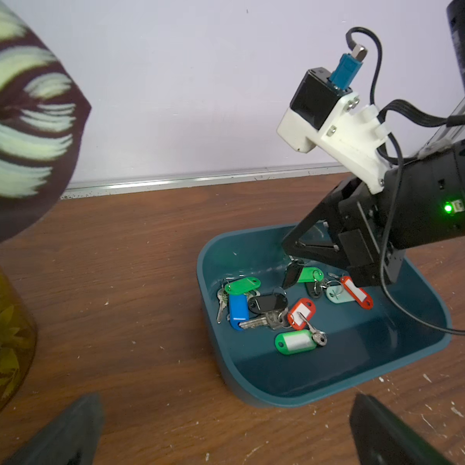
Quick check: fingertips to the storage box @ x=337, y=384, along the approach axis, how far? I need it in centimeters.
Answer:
7.7cm
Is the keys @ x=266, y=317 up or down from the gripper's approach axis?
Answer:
down
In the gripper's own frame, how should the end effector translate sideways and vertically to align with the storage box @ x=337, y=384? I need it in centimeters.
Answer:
9.2cm right and 9.2cm down
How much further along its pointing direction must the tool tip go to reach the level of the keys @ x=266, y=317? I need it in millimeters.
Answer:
171mm
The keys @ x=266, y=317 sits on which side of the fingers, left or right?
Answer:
right
